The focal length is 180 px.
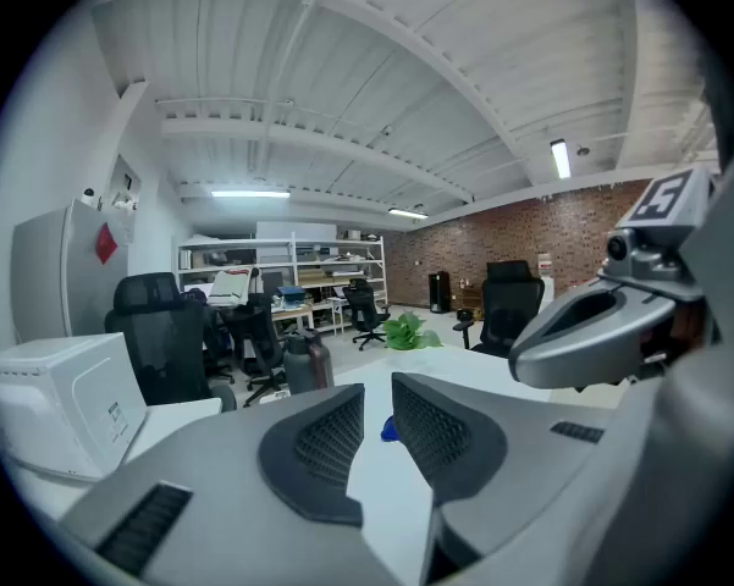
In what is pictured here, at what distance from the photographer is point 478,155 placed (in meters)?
2.226

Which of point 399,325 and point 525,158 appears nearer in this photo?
point 399,325

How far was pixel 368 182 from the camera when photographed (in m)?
3.205

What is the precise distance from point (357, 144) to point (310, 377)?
2763 mm

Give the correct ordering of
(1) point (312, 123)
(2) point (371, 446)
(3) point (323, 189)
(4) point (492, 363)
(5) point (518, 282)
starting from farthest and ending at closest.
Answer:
(3) point (323, 189) → (1) point (312, 123) → (5) point (518, 282) → (4) point (492, 363) → (2) point (371, 446)

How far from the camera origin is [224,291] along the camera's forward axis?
112.4cm

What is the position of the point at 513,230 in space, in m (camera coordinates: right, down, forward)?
(3.195, -1.363, 3.214)

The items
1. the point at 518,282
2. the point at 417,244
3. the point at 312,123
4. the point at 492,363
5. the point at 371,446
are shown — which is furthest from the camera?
the point at 417,244

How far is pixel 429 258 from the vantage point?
5.091 metres

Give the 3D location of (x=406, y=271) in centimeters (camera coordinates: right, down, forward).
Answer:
(126.6, -69.4, 584.1)

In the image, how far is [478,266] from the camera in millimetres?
3954

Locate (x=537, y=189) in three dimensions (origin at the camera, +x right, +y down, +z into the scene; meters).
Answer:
(3.428, -2.068, 2.523)

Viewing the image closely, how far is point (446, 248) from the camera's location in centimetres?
462.9

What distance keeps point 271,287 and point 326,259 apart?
1311mm

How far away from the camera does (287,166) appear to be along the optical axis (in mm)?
2408

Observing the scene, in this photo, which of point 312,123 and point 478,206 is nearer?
point 312,123

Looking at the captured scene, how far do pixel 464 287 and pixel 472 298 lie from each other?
0.343 metres

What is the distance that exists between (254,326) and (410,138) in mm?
2877

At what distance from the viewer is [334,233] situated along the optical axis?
484.5 centimetres

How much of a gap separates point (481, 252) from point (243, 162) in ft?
16.351

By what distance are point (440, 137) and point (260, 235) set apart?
4167 mm

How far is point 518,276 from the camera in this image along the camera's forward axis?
1186 mm

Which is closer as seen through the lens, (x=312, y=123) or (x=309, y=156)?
(x=312, y=123)
